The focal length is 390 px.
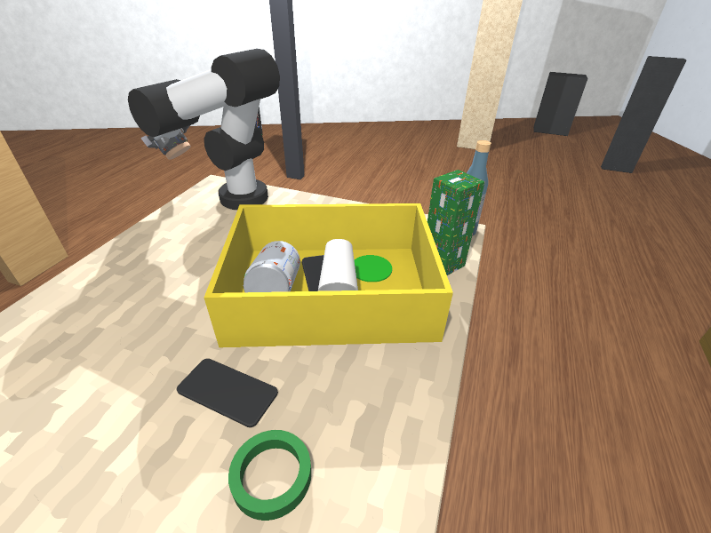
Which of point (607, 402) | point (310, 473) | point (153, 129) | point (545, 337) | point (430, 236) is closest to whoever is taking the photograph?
point (310, 473)

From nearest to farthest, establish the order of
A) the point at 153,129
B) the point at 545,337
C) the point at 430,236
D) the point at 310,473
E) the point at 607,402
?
the point at 310,473 → the point at 430,236 → the point at 153,129 → the point at 607,402 → the point at 545,337

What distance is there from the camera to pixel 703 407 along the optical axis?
1346 mm

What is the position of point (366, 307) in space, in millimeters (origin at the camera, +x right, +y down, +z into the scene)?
(18, 69, 647)

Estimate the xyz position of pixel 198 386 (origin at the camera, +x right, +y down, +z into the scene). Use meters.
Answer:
(-0.249, 0.191, 0.616)

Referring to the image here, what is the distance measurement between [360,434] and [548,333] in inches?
51.44

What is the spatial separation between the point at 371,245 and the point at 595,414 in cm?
103.0

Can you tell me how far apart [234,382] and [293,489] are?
0.673 ft

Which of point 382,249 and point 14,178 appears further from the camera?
point 14,178

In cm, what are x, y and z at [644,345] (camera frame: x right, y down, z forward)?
(116.4, 31.6, 156.5)

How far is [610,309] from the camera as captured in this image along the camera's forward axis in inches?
67.90

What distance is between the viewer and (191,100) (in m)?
0.867

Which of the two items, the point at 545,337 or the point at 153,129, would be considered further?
the point at 545,337

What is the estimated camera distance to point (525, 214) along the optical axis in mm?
2375

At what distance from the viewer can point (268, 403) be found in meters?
0.596

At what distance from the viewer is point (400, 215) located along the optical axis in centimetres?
87.6

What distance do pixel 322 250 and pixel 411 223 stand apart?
219mm

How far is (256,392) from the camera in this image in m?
0.610

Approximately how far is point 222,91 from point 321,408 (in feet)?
2.308

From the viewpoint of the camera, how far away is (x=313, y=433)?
1.862 feet

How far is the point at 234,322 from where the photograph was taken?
654mm

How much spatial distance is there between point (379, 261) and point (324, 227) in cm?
14.6

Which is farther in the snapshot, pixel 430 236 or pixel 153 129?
pixel 153 129
